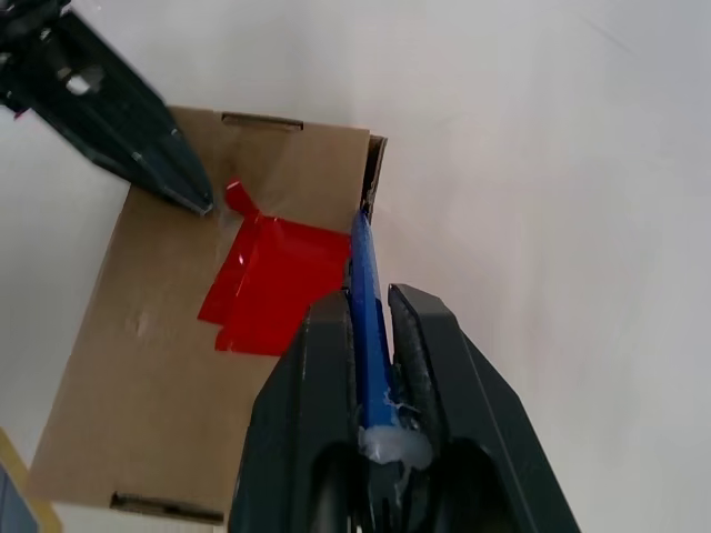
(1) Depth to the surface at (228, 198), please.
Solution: 14.9 cm
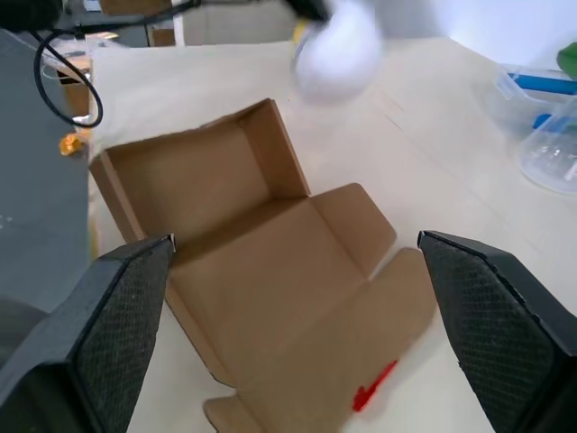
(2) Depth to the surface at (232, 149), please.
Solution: 31.6 cm
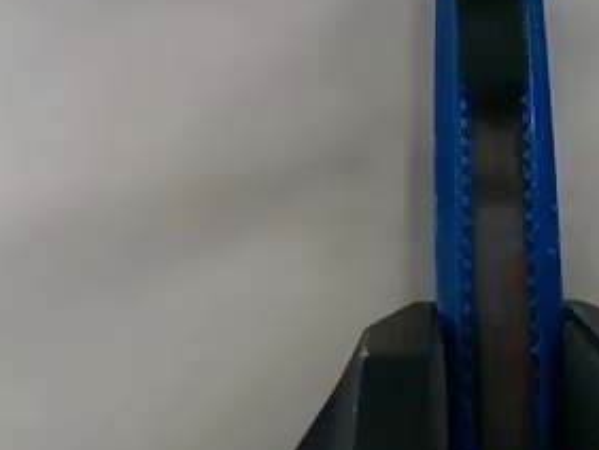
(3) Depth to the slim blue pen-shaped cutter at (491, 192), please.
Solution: 9.7 cm
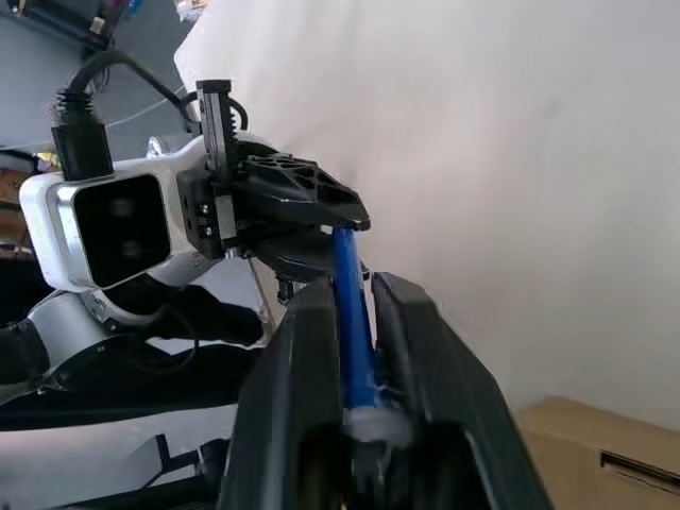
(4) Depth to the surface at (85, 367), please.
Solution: 29.8 cm
